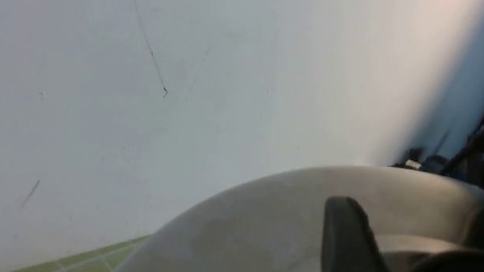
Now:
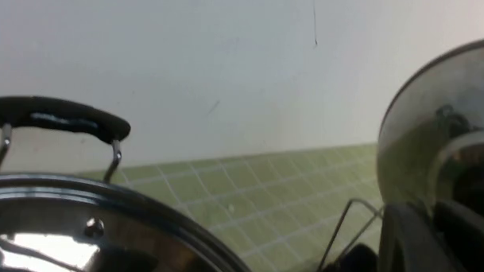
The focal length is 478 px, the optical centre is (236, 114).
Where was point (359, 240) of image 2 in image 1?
out of view
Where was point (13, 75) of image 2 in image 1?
out of view
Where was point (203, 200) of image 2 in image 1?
out of view
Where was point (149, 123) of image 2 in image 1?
out of view
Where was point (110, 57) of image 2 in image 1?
out of view
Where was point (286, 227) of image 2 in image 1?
out of view
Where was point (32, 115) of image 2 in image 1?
out of view
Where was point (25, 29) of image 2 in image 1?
out of view
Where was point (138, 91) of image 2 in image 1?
out of view
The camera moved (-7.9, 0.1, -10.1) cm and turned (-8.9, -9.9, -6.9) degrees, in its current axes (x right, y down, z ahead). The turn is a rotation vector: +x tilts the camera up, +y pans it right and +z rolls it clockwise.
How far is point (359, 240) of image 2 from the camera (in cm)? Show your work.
Same point in image 1: out of view, so can't triangulate
Depth by eye ≈ 68.5 cm
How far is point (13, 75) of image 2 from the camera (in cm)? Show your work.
Same point in image 1: out of view, so can't triangulate
Depth by eye ≈ 37.0 cm
